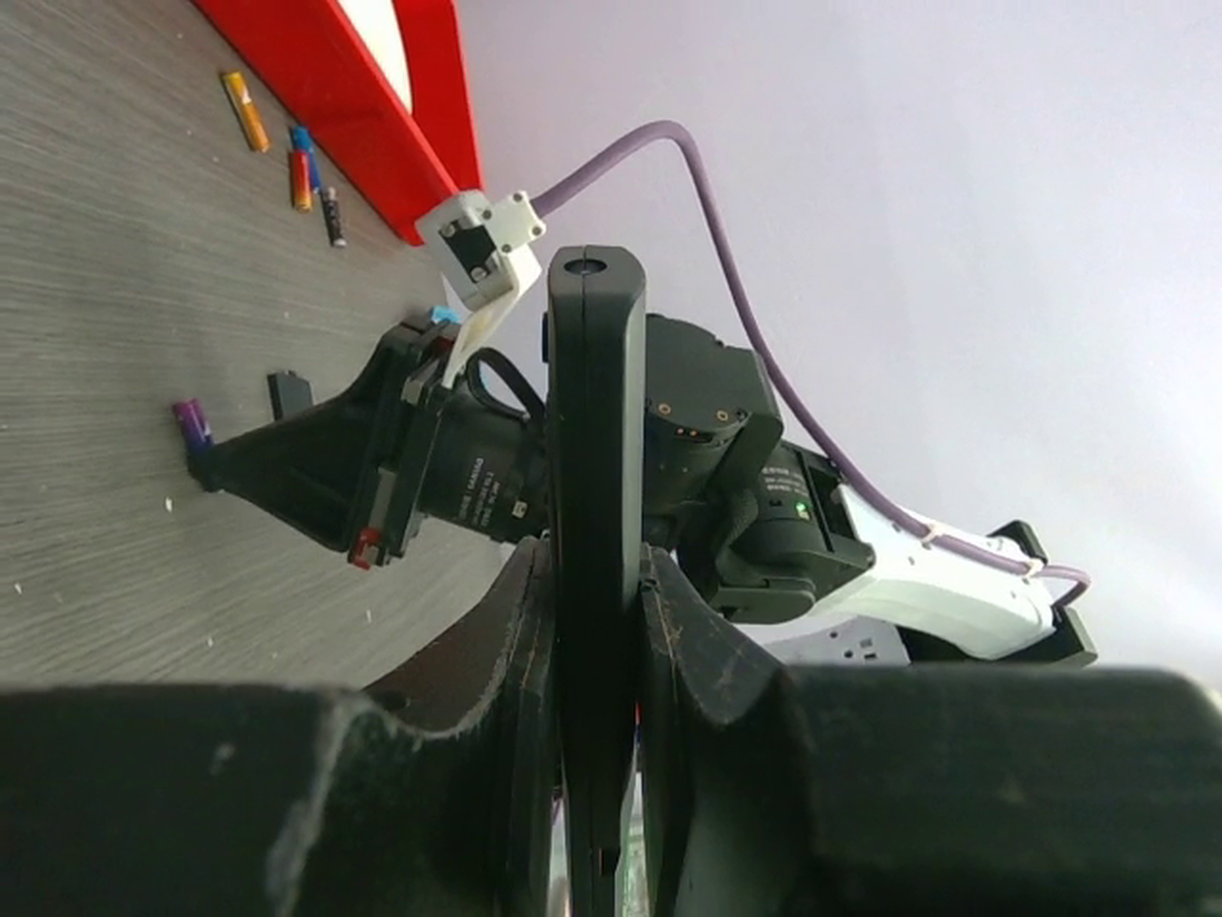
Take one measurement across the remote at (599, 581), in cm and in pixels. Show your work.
Actual size ≈ 1.2 cm
Edge pixels: (556, 581), (638, 581)
Apparent size = 638 − 556 = 82 px
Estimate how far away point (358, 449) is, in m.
0.313
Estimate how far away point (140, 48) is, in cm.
35.7
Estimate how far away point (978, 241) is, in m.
0.819
